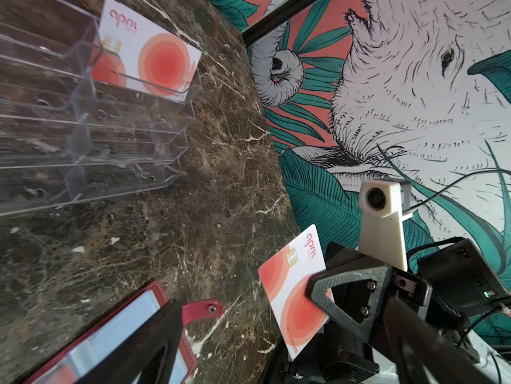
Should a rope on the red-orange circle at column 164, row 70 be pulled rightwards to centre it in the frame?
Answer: yes
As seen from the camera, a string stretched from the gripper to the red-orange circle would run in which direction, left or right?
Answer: left
